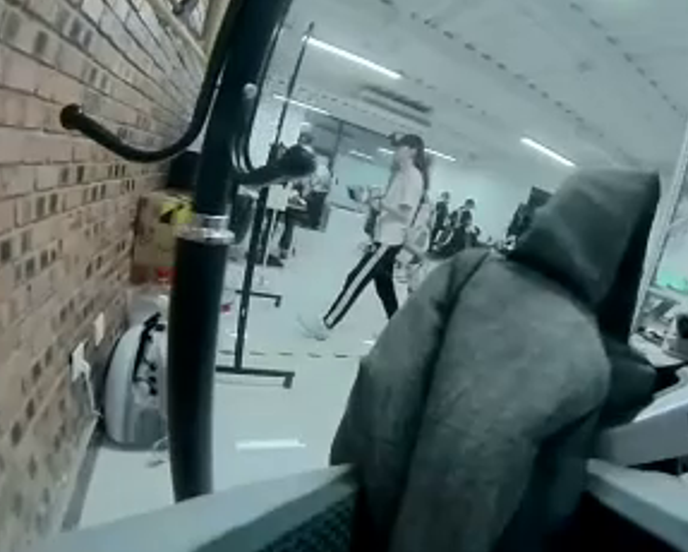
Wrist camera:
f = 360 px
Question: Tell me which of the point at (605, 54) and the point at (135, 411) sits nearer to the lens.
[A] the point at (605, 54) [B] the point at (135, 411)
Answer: B

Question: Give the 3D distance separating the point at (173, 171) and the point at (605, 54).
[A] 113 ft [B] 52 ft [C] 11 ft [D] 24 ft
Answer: C

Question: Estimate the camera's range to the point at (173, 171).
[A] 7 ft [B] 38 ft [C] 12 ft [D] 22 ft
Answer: A

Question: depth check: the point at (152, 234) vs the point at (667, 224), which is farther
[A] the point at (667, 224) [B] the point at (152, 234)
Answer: B

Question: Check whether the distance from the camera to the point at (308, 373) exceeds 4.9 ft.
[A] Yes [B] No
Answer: A

